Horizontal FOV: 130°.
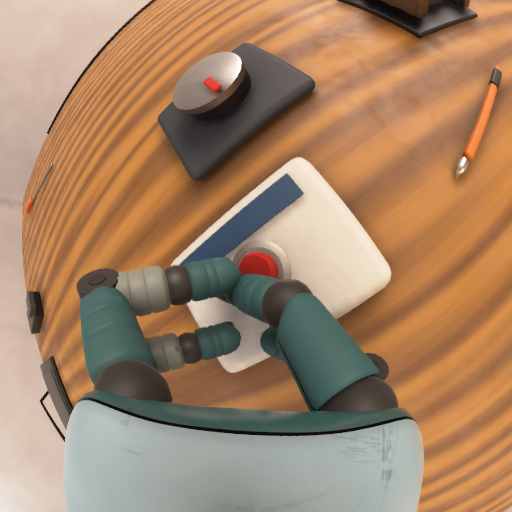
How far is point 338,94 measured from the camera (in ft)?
0.45

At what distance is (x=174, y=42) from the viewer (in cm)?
22.4

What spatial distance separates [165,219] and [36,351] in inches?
79.39

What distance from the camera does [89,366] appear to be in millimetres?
38

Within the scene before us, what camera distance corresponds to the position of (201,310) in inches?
5.46

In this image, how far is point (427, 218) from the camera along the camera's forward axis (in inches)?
4.49

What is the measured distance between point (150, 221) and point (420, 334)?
0.24 m

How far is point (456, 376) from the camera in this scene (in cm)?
9.7

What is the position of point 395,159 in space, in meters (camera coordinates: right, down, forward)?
(0.094, -0.065, 0.122)

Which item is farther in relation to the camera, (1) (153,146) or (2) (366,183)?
(1) (153,146)

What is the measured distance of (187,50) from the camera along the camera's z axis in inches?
8.18

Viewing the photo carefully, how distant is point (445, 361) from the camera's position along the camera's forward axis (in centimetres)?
10.3

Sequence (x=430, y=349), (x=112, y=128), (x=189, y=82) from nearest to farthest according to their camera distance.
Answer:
1. (x=430, y=349)
2. (x=189, y=82)
3. (x=112, y=128)

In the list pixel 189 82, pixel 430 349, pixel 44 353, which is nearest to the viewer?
pixel 430 349

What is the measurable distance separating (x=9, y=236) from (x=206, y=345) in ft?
8.59

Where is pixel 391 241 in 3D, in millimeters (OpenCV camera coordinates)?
(85, -9, 124)

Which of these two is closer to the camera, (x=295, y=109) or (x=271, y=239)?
(x=271, y=239)

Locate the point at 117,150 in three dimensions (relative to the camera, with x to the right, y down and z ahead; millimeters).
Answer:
(-185, -141, 240)

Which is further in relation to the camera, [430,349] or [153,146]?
[153,146]

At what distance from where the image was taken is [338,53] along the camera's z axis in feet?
0.44

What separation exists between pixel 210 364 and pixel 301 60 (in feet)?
0.92

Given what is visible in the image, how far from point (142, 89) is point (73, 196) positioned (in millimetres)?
213

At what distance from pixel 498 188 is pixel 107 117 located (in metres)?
0.49
